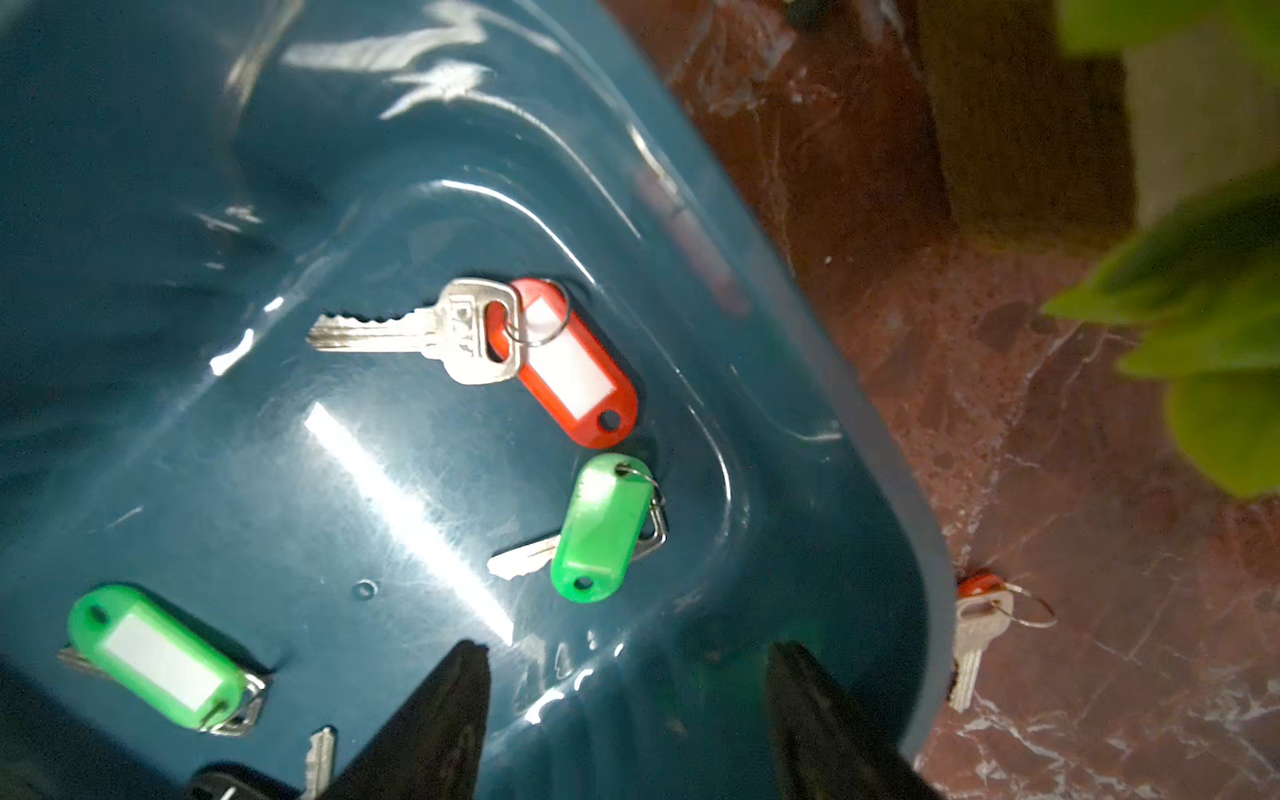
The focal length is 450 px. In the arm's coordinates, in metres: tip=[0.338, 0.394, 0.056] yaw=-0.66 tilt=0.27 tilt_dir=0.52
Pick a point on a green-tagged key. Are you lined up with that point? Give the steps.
Green-tagged key: at (604, 526)
Going straight down, the gripper lands at: (616, 566)
Error right in the image ≈ -0.004 m
Error up in the image ≈ 0.011 m
Image right, in the arm's axes = (cos(yaw), sin(yaw)) = (cos(-0.66), sin(-0.66)) = (0.790, -0.613)
Image up, in the arm's axes = (-sin(yaw), cos(yaw)) = (0.613, 0.790)
Move = error right × image right + error up × image up = -0.004 × (0.790, -0.613) + 0.011 × (0.613, 0.790) = (0.004, 0.011) m
Target = tip + move = (0.338, 0.394) + (0.004, 0.011) = (0.342, 0.405) m
Length of the move = √(0.004² + 0.011²) = 0.012 m
Lined up (within 0.02 m)? 0.012 < 0.02, so yes
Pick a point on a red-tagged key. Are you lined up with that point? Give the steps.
Red-tagged key: at (576, 359)
Going straight down, the gripper lands at: (616, 566)
Error right in the image ≈ -0.010 m
Error up in the image ≈ 0.054 m
Image right, in the arm's axes = (cos(yaw), sin(yaw)) = (cos(-0.66), sin(-0.66)) = (0.790, -0.613)
Image up, in the arm's axes = (-sin(yaw), cos(yaw)) = (0.613, 0.790)
Move = error right × image right + error up × image up = -0.010 × (0.790, -0.613) + 0.054 × (0.613, 0.790) = (0.025, 0.049) m
Target = tip + move = (0.338, 0.394) + (0.025, 0.049) = (0.363, 0.443) m
Length of the move = √(0.025² + 0.049²) = 0.055 m
Lined up (within 0.02 m)? 0.055 ≥ 0.02, so no
